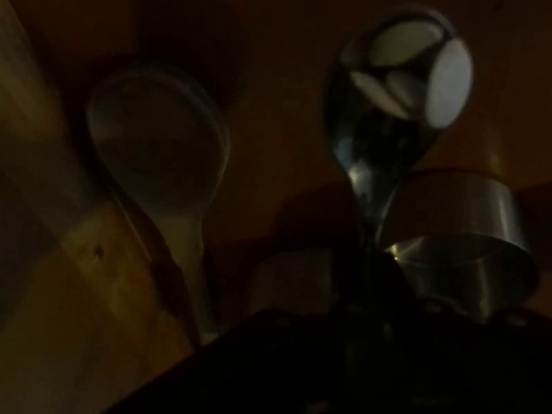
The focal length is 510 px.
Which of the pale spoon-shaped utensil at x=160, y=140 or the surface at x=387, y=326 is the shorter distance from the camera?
the surface at x=387, y=326

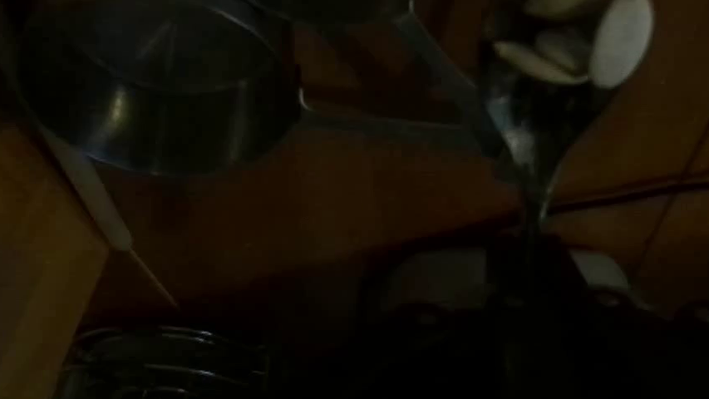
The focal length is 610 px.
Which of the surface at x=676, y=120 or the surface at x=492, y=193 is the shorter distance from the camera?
the surface at x=676, y=120

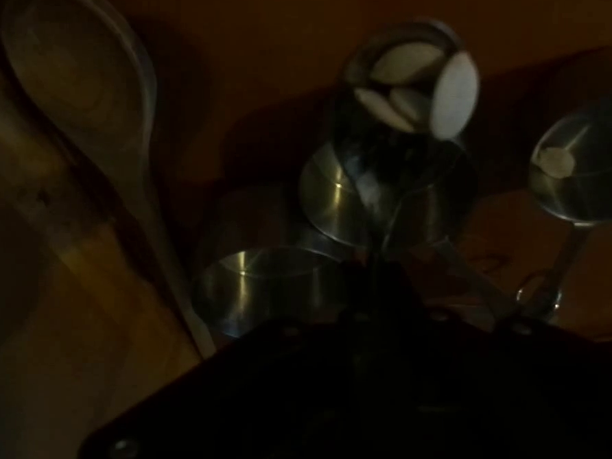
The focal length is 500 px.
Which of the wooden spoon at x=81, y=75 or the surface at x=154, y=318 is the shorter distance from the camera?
the wooden spoon at x=81, y=75

